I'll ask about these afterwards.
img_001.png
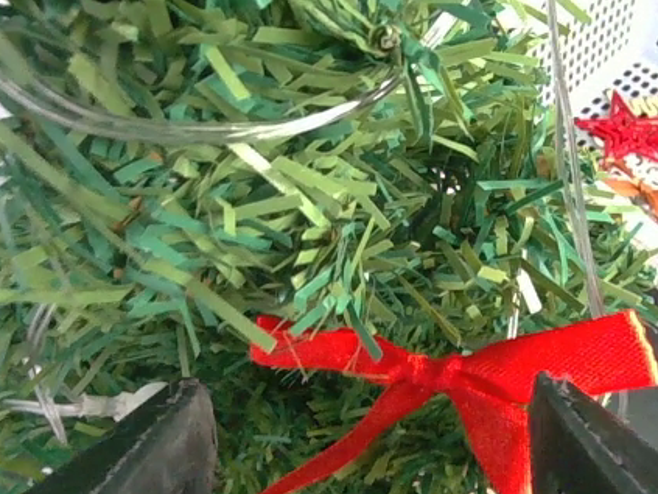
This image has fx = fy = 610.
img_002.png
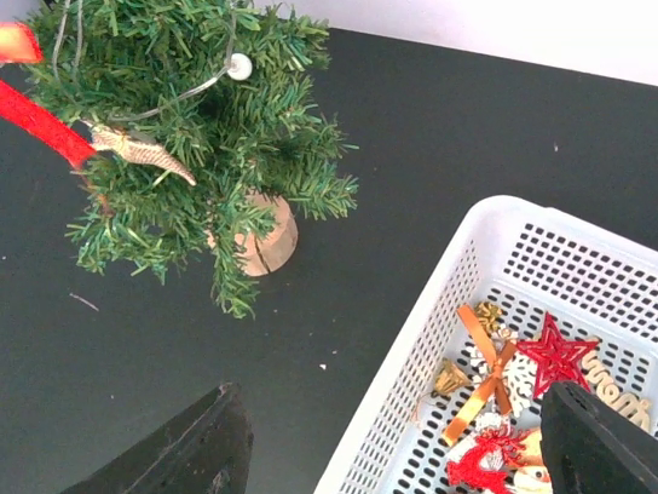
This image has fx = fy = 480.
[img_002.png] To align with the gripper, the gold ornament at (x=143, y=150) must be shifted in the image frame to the right.
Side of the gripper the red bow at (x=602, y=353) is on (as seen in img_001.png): right
